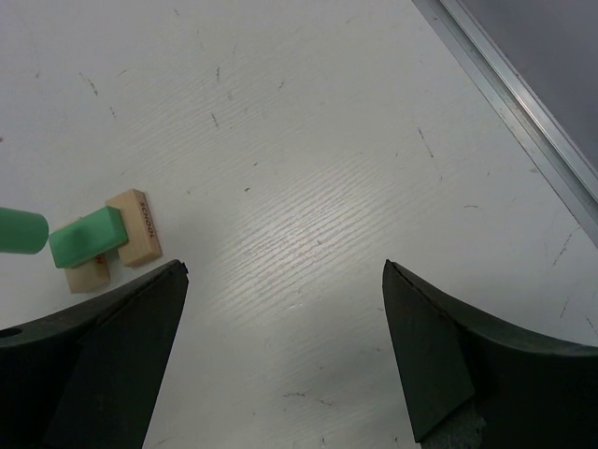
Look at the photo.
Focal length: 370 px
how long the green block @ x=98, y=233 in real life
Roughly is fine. 6 centimetres
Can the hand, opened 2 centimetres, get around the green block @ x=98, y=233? no
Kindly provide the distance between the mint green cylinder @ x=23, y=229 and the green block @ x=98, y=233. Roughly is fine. 6 centimetres
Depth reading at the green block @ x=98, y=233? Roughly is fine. 29 centimetres
